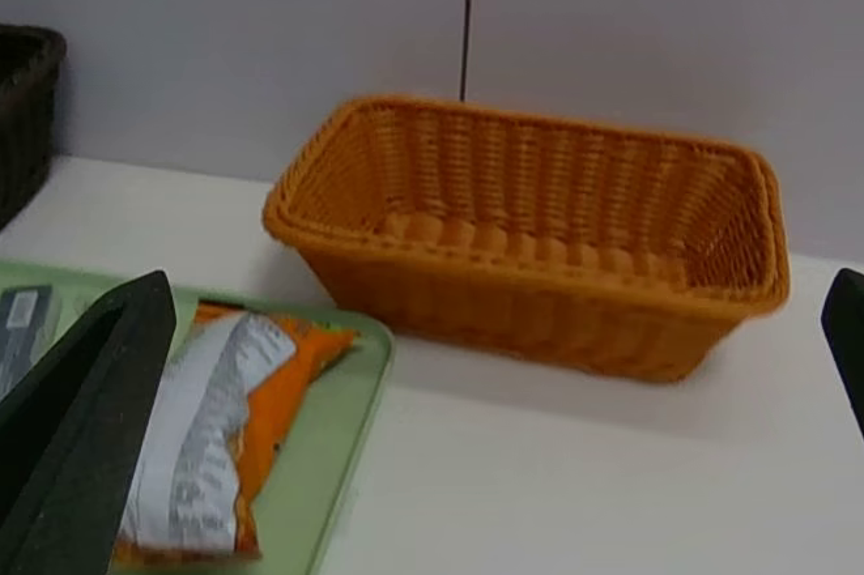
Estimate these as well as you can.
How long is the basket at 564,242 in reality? Estimated 0.287 m.
